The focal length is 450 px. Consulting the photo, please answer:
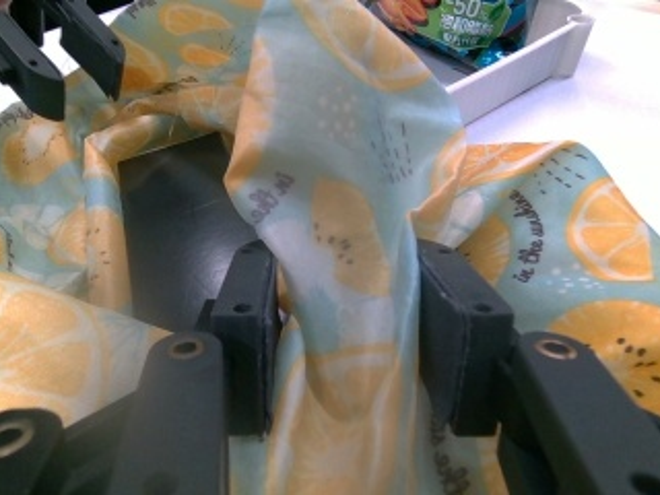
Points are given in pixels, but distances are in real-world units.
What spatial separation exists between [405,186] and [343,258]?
0.027 metres

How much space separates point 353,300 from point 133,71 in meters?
0.188

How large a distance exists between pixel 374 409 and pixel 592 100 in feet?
0.990

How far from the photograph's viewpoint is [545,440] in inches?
2.46

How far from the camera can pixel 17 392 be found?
0.085 meters

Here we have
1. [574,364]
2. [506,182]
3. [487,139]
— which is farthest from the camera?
[487,139]

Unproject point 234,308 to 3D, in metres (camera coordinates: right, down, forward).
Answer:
(-0.017, 0.011, 0.077)

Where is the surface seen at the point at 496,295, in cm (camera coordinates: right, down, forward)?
(3.0, 0.9, 8.3)

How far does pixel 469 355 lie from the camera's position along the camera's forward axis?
0.260ft

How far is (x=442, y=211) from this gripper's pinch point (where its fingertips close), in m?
0.032

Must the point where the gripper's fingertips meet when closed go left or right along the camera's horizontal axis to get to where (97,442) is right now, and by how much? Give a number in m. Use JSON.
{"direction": "left", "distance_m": 0.035}

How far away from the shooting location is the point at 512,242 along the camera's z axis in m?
0.137

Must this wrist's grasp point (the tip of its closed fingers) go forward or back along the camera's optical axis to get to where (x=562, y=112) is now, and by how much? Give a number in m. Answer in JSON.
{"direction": "forward", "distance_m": 0.183}

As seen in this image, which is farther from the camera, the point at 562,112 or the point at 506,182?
the point at 562,112

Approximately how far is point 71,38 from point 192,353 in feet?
0.659

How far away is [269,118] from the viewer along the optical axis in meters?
0.092

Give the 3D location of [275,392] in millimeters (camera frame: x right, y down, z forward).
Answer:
(-10, 27, 83)

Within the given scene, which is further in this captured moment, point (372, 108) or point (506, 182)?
point (506, 182)

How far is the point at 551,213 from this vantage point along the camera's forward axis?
0.461 feet

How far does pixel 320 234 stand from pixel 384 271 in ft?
0.050

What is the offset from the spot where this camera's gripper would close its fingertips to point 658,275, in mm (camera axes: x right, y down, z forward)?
(80, 1, 4)

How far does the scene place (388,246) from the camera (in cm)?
9.5

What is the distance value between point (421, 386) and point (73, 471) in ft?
0.209

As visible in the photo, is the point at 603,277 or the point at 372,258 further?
the point at 603,277

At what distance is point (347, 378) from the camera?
3.36 inches

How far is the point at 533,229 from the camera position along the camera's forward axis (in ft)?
0.453

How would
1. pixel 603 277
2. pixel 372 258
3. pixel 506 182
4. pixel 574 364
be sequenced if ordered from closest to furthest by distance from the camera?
pixel 574 364 < pixel 372 258 < pixel 603 277 < pixel 506 182
